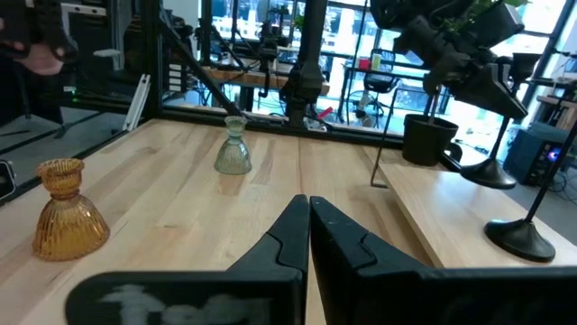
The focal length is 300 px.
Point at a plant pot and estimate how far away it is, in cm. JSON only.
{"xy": [427, 138], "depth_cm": 66.9}
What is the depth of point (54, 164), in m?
0.288
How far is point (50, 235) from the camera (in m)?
0.294
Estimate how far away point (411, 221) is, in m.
0.385
